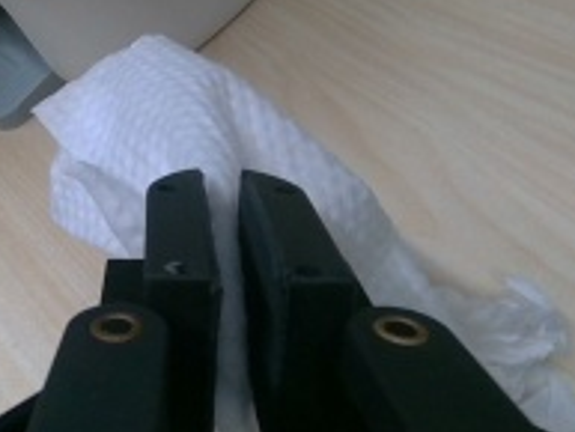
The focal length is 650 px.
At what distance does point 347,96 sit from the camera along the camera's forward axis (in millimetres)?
252

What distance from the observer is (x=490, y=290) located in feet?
0.708

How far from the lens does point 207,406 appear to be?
80mm

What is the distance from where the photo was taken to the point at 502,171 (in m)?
0.233

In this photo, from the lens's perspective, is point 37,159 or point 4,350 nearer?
point 4,350

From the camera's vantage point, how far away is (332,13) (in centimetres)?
27.1

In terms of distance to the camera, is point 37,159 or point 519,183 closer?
point 519,183

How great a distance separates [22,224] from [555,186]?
0.621ft

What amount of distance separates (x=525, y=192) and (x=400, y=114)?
4.9 centimetres

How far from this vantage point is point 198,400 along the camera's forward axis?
3.11 inches

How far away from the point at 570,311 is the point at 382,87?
9.8cm

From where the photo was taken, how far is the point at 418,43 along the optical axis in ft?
0.853

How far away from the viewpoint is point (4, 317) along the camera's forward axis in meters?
0.226

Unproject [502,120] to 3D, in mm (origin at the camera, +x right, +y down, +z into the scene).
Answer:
(72, -34, 242)

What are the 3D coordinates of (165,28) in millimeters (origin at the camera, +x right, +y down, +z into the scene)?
(-47, -73, 245)

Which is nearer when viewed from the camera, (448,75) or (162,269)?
(162,269)

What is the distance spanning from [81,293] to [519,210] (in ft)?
0.491

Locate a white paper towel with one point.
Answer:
[180, 123]
